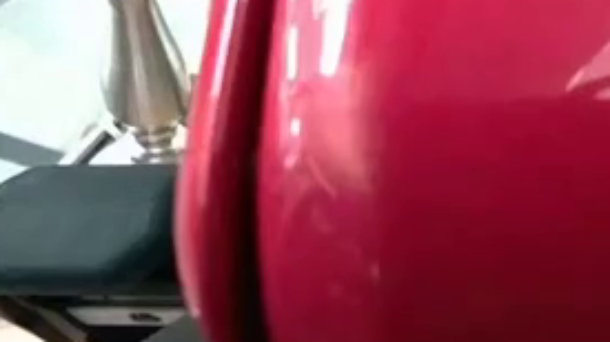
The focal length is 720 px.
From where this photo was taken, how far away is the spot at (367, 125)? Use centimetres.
5.1 centimetres or so.
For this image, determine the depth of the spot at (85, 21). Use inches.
Depth: 98.2 inches.
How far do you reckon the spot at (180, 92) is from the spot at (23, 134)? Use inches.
Close to 66.3 inches.
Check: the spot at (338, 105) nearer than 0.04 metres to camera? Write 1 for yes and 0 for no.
0
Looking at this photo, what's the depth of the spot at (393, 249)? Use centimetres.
Estimated at 5.2 centimetres.
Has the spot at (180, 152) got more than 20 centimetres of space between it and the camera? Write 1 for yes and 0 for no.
1
